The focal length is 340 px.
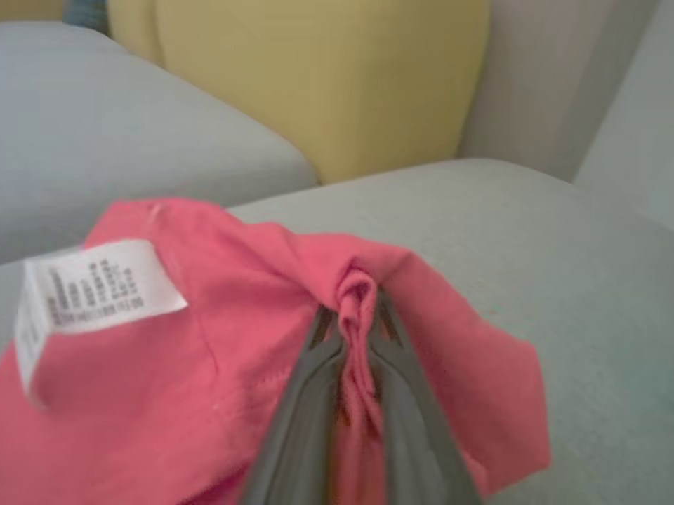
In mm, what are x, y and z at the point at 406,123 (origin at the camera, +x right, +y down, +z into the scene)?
(123, -228, 609)

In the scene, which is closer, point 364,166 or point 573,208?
point 573,208

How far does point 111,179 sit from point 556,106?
28.51 inches

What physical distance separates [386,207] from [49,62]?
110.1 centimetres

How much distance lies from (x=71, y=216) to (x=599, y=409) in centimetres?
55.1

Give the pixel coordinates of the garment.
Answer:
(187, 351)

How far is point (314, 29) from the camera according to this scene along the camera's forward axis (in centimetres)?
58.7

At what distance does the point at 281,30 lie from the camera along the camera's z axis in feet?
2.156

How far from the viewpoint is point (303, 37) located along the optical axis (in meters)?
0.612

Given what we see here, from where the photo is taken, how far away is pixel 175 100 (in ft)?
2.406

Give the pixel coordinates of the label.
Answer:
(92, 287)

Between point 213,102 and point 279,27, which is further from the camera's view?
point 213,102

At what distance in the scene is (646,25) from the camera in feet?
1.778

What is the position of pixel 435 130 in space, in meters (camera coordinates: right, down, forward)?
(0.191, -0.237, 0.663)

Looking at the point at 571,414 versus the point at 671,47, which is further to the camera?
the point at 671,47

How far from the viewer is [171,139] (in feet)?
1.817

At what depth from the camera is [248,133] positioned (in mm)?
636

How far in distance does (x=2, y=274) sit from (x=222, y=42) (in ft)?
2.632

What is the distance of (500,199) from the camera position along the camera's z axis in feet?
1.443
